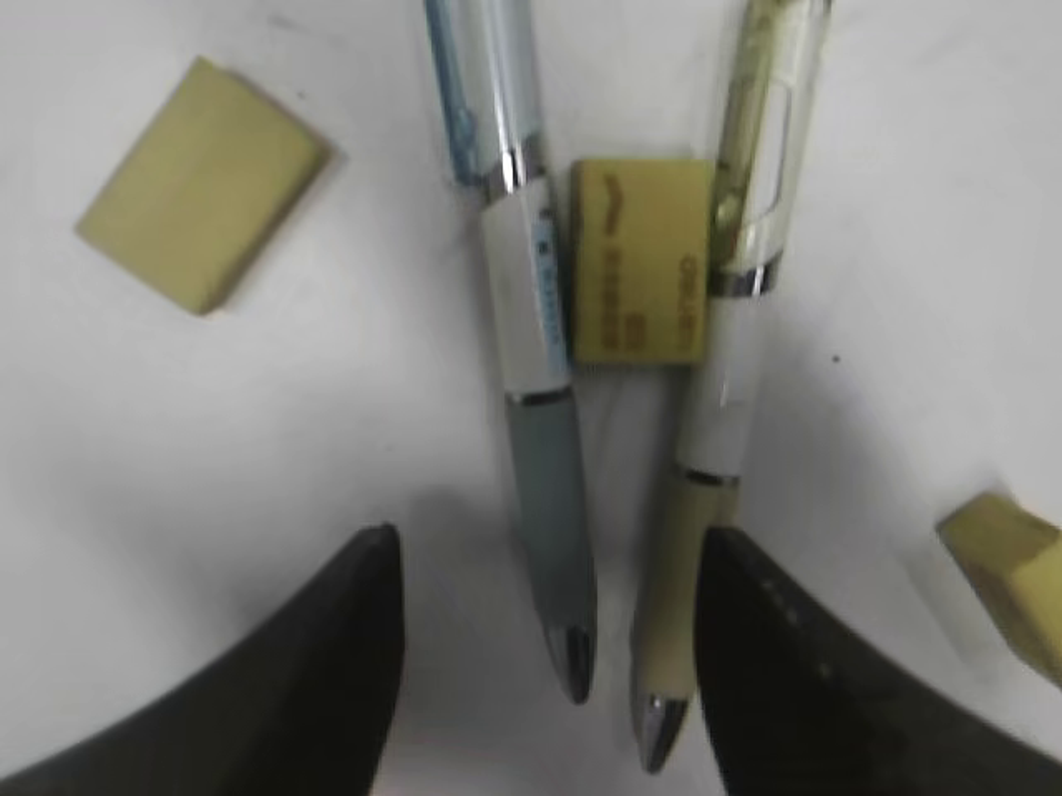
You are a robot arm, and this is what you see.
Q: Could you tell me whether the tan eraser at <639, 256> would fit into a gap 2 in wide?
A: Yes
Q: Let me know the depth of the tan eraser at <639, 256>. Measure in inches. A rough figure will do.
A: 5 in
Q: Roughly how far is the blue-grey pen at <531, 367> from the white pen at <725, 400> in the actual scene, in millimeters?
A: 35 mm
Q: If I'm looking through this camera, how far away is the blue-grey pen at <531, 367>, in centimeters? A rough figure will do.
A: 14 cm
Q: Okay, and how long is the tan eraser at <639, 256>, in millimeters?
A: 34 mm
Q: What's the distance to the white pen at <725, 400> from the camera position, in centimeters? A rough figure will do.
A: 14 cm
